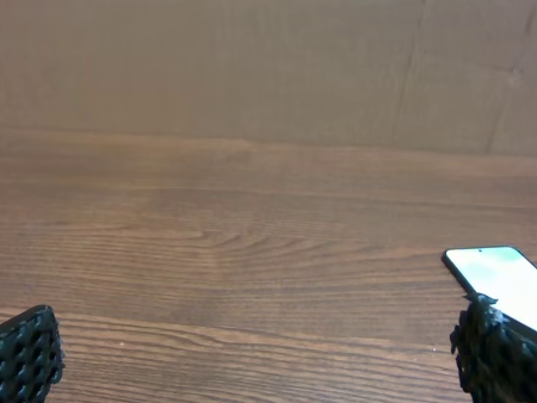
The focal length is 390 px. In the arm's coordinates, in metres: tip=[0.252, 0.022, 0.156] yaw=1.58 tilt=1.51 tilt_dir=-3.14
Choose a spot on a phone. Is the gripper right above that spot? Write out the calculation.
Phone: pixel (493, 272)
Going straight down, the gripper lands: below the picture
Offset right in the picture ≈ 0.227 m
Offset up in the picture ≈ 0.195 m
Picture right, in the arm's axes = (cos(yaw), sin(yaw)) = (cos(1.58), sin(1.58)) = (-0.009, 1.000)
Picture up, in the arm's axes = (-sin(yaw), cos(yaw)) = (-1.000, -0.009)
Move = offset right × picture right + offset up × picture up = 0.227 × (-0.009, 1.000) + 0.195 × (-1.000, -0.009) = (-0.197, 0.225) m
New position = tip + move = (0.252, 0.022) + (-0.197, 0.225) = (0.055, 0.247) m
Length of the move = √((-0.197)² + 0.225²) = 0.299 m
Lined up (within 0.02 m)? 0.299 ≥ 0.02, so no
